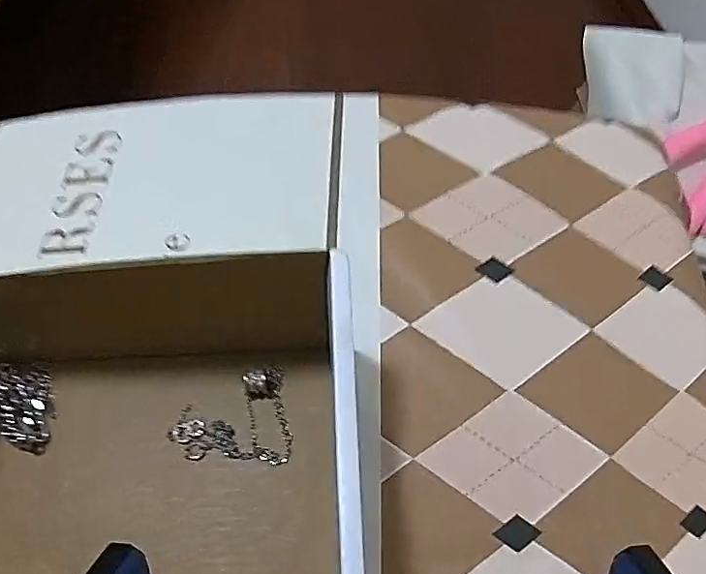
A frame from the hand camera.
Pixel (313,518) — depth?
Maybe 21 cm.
What's the range from the camera to pixel (482,80)?
Estimated at 103 cm.
How far into the scene is pixel (34,358), counting from the camera?
24 cm, roughly.
Where along the depth axis is pixel (26,431), counting from the camera?
Approximately 23 cm.
How far is pixel (484,341) from where the picture was taken?
I'd say 25 cm.
How far away from the viewer does pixel (468,445) sit?
Maybe 23 cm.
